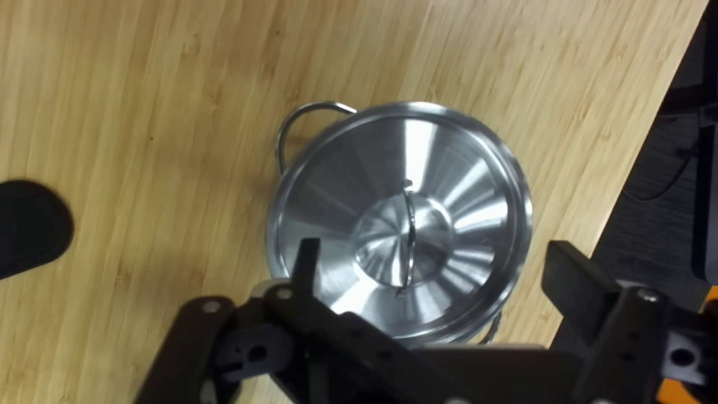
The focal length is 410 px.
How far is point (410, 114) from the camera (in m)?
0.17
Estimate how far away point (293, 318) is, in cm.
10.4
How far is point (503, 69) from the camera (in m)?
0.23
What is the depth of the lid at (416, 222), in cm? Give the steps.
True span: about 11.9 cm
Opposite edges: (269, 206), (531, 236)
Apparent span = sqrt((531 - 269)^2 + (236 - 206)^2) = 264 px
Depth = focal length * true span / apparent span = 410 * 11.9 / 264 = 18.5 cm
